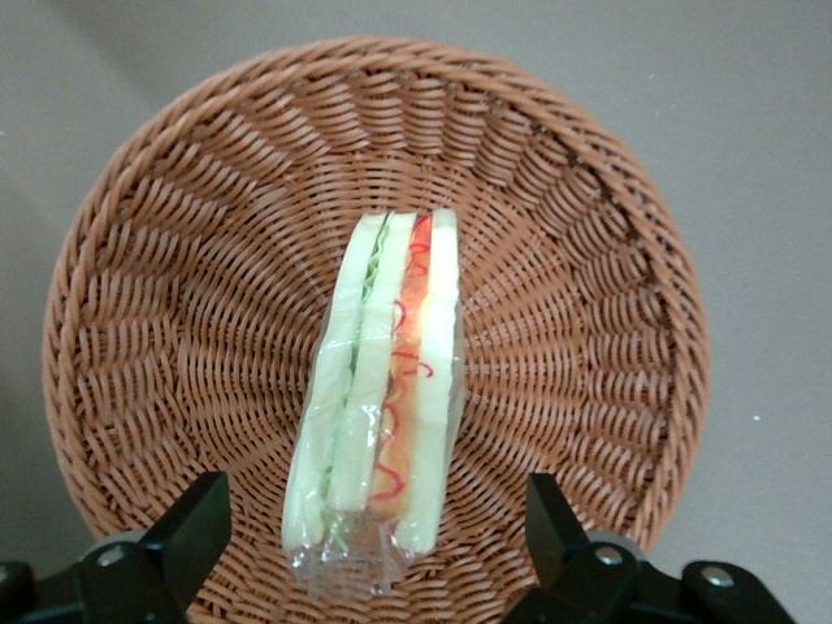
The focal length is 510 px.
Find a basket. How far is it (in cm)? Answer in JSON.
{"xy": [198, 269], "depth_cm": 26.0}
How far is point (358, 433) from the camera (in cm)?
16.6
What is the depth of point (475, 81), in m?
0.206
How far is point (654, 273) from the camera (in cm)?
21.4
